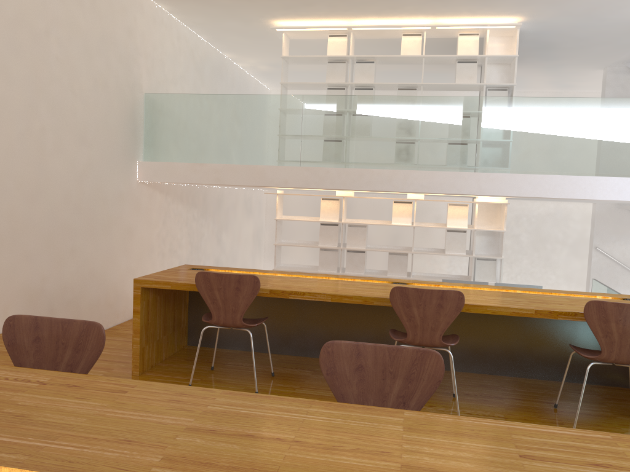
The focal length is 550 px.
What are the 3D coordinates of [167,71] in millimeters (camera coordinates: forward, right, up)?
(6684, -1805, 2016)

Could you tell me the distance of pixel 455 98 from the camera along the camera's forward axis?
5.53 m

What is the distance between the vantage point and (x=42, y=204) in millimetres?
4574

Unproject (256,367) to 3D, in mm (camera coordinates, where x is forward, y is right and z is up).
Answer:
(3636, -392, -875)

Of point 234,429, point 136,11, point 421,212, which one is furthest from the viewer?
point 421,212

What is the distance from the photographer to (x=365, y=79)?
6822 mm

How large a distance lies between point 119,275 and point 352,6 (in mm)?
3931

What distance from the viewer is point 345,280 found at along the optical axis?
3.62m

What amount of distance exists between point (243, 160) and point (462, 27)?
3.05 metres

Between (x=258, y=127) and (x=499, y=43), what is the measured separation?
323 cm

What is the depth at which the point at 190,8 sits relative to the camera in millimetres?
6429

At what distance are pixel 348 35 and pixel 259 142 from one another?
2.13 meters

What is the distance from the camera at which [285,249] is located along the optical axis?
37.3ft

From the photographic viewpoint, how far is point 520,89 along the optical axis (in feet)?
33.3

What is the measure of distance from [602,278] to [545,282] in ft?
6.62

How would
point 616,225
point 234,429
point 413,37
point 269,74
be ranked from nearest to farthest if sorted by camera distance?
point 234,429 → point 413,37 → point 616,225 → point 269,74

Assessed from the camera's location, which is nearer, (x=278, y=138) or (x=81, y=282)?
(x=81, y=282)

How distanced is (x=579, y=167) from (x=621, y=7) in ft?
6.36

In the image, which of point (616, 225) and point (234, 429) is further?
point (616, 225)

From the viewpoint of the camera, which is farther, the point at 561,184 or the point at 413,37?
the point at 413,37

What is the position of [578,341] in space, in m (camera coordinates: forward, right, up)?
(3.57, 1.72, -0.69)

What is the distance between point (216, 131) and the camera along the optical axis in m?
6.02

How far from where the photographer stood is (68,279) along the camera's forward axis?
4.98 metres
